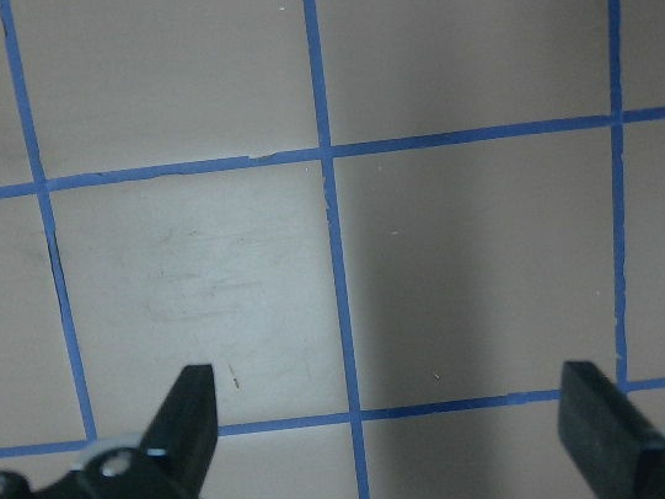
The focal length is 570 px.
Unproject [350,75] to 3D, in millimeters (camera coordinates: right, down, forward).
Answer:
(15, -143, 464)

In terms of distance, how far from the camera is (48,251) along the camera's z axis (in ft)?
1.596

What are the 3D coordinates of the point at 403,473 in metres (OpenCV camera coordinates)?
(0.063, 0.199, 0.509)

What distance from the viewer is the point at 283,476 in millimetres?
511

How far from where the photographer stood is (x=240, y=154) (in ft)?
1.549

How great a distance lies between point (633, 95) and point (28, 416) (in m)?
0.587

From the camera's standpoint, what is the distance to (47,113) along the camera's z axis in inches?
18.46

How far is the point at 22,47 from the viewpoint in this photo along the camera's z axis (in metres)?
0.461

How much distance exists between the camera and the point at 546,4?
0.458 metres

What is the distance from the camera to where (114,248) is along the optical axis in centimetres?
48.4

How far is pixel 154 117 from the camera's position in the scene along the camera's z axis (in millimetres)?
469

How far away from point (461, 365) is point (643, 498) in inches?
16.06

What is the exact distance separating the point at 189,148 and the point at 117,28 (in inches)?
4.35

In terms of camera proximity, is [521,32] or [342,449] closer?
[521,32]

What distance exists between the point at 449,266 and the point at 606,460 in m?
0.371

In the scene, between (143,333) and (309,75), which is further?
(143,333)

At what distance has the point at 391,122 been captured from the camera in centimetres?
46.9

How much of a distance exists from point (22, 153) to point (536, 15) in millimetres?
439

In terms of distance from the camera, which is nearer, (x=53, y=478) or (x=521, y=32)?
(x=521, y=32)

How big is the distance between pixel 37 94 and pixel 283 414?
340 millimetres

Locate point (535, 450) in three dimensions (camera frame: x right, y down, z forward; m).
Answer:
(0.179, 0.178, 0.504)
